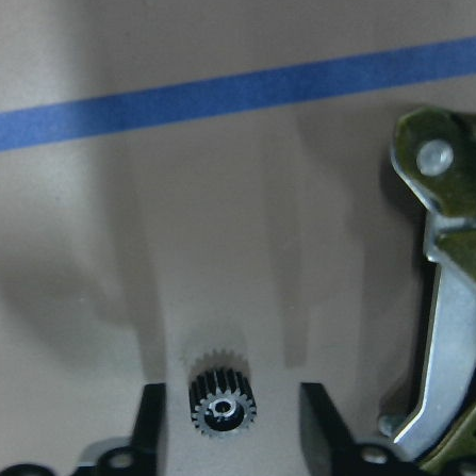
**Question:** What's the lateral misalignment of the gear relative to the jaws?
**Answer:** Left 4 mm

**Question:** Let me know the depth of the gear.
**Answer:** 160 mm

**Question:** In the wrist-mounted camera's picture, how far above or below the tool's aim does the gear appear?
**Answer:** Up 6 mm

